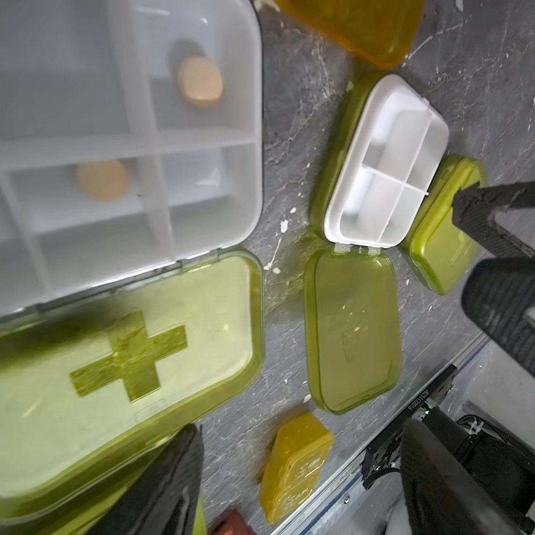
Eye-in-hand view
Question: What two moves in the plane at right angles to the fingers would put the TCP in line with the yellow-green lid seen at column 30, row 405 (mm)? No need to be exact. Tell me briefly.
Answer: Move 84 millimetres to the left and 8 millimetres up.

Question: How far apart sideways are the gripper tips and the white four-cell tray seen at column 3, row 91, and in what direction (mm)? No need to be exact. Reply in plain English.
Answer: Roughly 64 millimetres to the left for the white four-cell tray seen at column 3, row 91.

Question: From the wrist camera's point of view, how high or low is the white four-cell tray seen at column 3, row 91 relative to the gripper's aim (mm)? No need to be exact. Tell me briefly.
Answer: Move 89 millimetres up.

